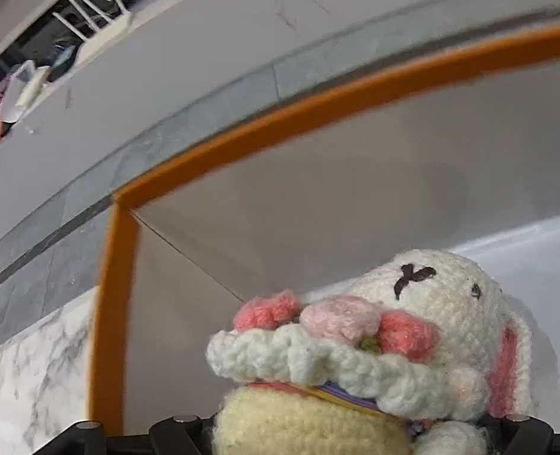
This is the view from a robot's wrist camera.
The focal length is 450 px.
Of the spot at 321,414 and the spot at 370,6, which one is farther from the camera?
The spot at 370,6
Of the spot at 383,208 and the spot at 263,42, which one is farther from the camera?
The spot at 263,42
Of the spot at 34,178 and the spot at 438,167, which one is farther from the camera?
The spot at 34,178
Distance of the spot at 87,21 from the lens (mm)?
1170 millimeters
